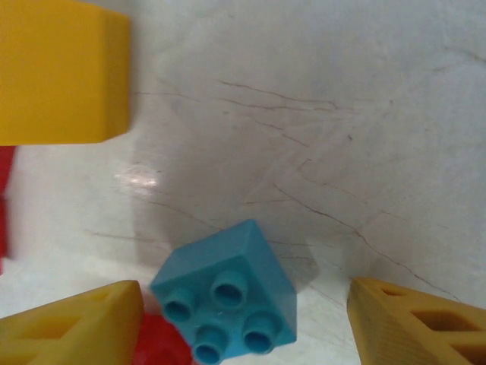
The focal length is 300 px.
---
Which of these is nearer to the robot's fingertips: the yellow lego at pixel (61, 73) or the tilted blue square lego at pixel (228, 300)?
Pretty sure it's the tilted blue square lego.
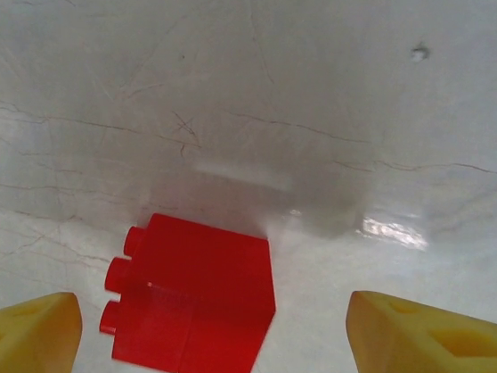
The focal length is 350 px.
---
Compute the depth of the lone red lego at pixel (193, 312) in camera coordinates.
9 centimetres or so.
